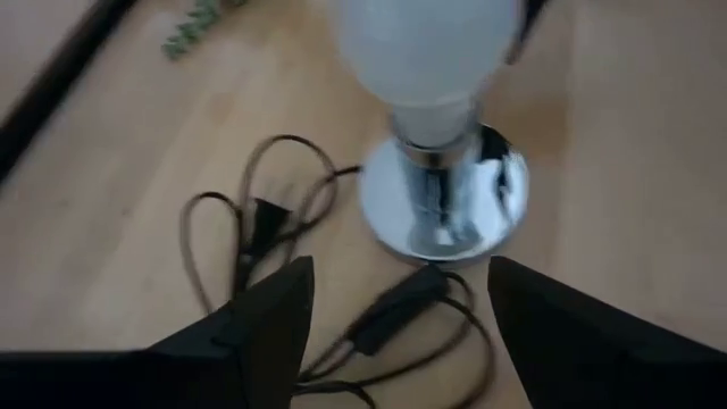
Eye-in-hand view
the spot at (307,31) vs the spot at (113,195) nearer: the spot at (113,195)
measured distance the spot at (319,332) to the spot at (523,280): 0.165 m
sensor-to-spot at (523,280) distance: 0.087 m
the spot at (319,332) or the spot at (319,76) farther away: the spot at (319,76)
